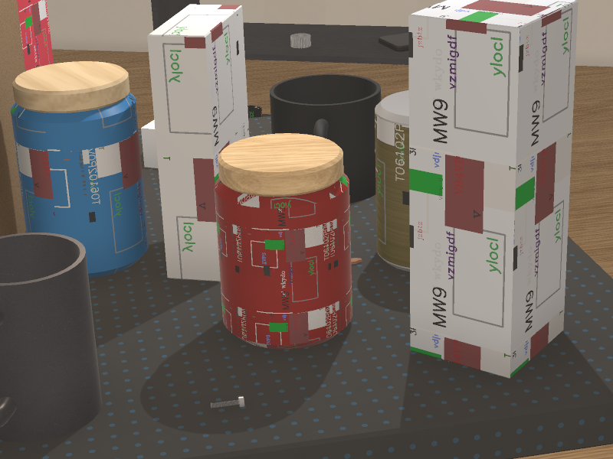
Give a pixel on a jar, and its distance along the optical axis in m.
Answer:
[82,160], 0.851 m

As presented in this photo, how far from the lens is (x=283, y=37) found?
1.988m

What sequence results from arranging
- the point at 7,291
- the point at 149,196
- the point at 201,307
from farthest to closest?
the point at 149,196, the point at 201,307, the point at 7,291

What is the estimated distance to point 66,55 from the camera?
4384mm

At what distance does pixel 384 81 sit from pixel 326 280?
3.235 metres

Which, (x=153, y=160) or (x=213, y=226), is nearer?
(x=213, y=226)

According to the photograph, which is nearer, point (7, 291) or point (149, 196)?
point (7, 291)

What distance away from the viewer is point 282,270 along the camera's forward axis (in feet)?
2.478

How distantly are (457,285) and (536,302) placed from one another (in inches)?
1.93

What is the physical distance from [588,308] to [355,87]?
0.308 meters

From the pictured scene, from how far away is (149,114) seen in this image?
12.237 feet

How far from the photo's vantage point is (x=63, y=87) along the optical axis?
844 millimetres

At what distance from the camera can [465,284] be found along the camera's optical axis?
2.410 feet

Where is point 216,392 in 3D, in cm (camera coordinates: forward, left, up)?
(73.6, 5.1, -9.3)

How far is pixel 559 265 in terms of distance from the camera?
766mm

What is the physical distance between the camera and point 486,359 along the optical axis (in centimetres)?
74.3

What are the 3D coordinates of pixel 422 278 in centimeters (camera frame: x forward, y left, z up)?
(75.1, -6.7, -2.8)

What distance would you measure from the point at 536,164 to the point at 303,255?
144 millimetres
